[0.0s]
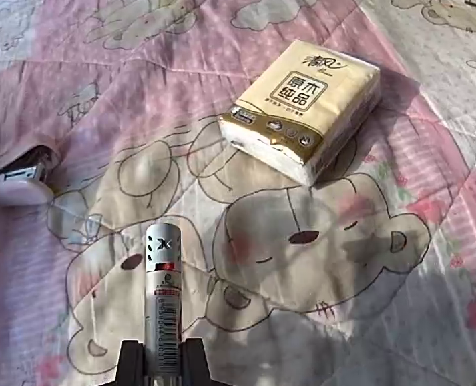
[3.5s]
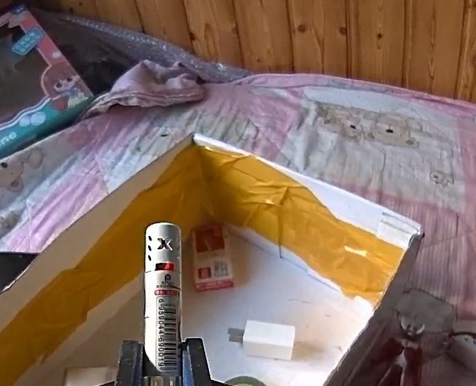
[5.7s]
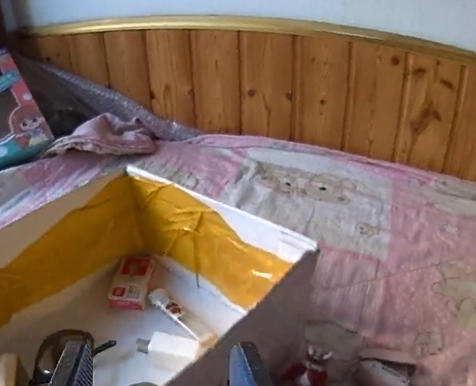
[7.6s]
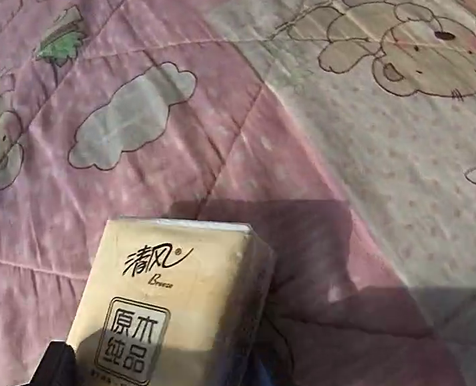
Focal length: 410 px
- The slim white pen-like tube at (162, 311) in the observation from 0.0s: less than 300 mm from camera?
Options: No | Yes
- Yes
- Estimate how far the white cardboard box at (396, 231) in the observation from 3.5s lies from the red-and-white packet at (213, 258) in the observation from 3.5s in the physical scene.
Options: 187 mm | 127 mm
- 187 mm
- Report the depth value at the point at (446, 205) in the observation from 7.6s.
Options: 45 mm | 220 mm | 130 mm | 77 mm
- 130 mm
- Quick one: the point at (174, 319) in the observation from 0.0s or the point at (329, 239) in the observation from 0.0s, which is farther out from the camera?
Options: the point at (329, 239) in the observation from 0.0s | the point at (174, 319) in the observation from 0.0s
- the point at (329, 239) in the observation from 0.0s
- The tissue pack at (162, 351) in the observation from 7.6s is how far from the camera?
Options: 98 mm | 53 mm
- 98 mm
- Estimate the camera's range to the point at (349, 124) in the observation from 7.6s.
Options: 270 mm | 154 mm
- 154 mm
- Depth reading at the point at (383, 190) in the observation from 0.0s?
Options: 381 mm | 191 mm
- 191 mm
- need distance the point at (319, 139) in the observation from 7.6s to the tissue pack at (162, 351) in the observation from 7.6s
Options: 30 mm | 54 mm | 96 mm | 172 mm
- 96 mm
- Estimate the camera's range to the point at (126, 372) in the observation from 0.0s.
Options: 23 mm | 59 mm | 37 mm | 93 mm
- 93 mm
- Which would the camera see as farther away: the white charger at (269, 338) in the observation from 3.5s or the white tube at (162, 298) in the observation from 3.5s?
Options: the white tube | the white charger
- the white charger
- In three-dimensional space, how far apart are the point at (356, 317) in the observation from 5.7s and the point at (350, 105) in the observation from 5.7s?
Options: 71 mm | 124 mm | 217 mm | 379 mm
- 379 mm
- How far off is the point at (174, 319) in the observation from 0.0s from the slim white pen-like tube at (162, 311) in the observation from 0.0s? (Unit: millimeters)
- 4 mm.
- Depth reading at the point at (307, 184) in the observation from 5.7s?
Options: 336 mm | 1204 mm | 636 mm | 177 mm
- 636 mm
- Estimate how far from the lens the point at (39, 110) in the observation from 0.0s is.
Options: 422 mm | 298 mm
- 298 mm
